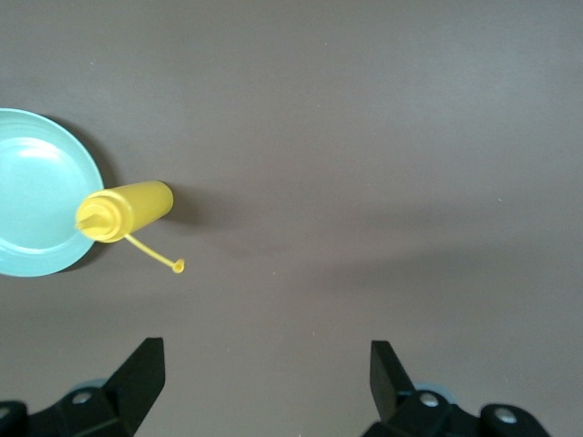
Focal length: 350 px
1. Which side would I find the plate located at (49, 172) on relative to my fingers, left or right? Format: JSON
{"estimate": "left"}
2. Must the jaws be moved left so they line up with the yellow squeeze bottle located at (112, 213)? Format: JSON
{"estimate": true}
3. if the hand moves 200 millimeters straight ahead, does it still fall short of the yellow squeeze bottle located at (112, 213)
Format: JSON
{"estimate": false}
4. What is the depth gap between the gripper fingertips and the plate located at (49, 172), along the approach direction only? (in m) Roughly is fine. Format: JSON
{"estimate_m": 0.27}
